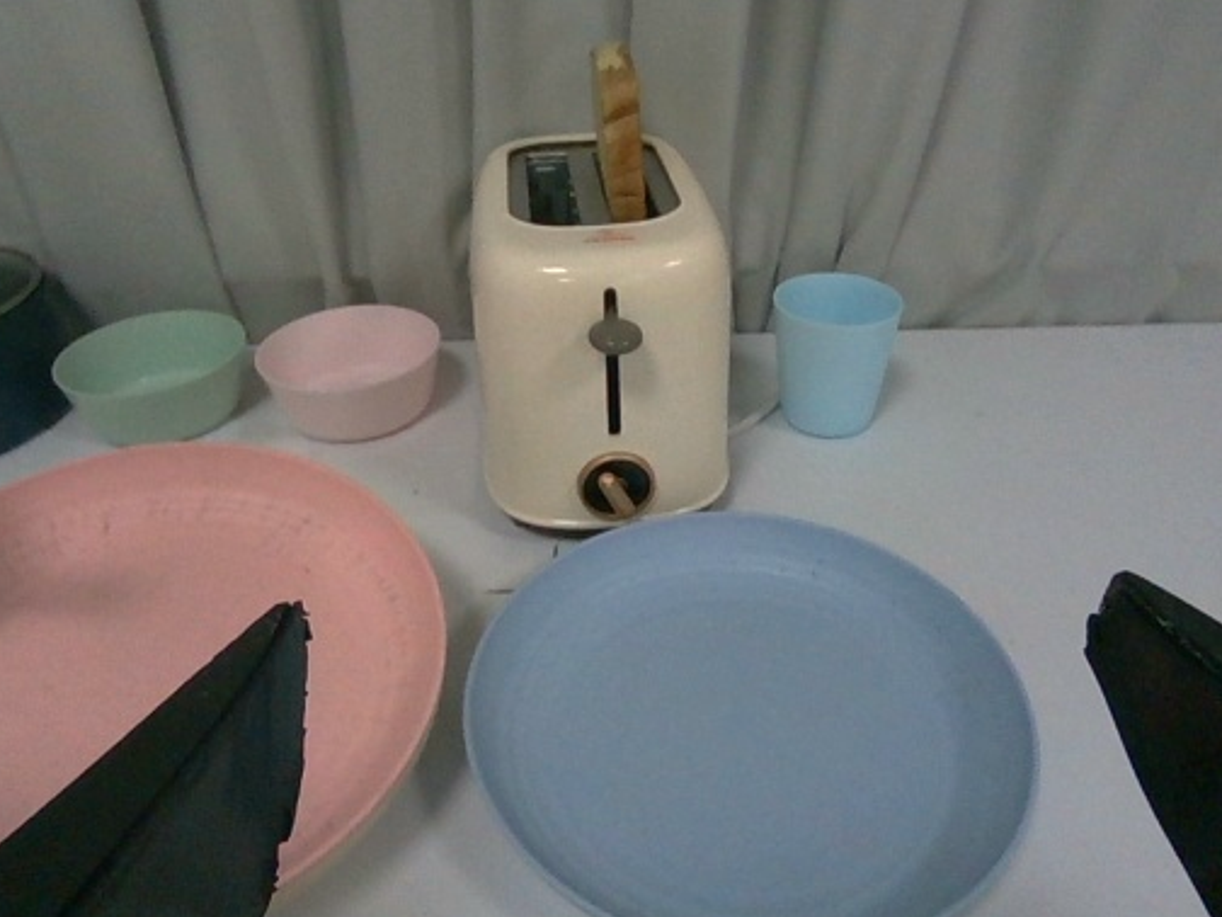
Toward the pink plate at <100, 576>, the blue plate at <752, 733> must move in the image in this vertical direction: up.
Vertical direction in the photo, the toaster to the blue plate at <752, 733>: down.
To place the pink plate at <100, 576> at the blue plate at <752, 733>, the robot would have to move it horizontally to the right in the image.
